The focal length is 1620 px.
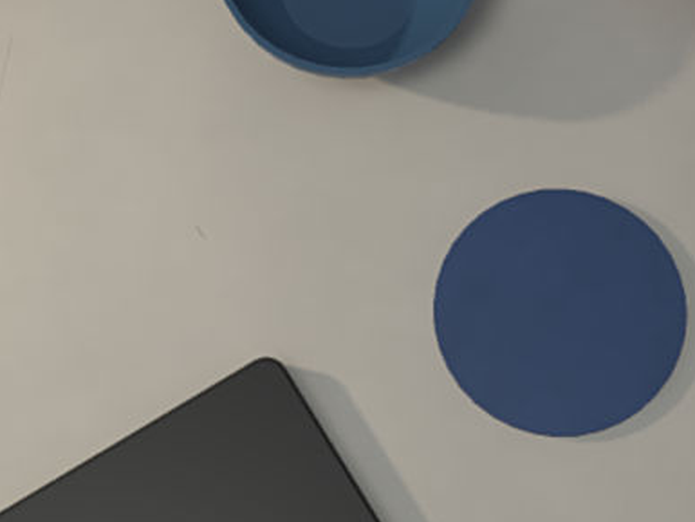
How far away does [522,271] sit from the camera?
0.667 meters

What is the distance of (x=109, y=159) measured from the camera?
27.05 inches

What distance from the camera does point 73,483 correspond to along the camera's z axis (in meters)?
0.639

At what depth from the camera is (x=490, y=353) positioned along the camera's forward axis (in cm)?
65.8

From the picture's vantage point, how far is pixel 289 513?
635 millimetres

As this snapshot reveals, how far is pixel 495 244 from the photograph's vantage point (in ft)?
2.200

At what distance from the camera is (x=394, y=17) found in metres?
0.698

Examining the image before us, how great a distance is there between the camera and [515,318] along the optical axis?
66.2cm

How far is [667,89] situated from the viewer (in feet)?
2.270

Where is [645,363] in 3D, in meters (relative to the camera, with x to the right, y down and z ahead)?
(0.121, 0.042, 0.656)
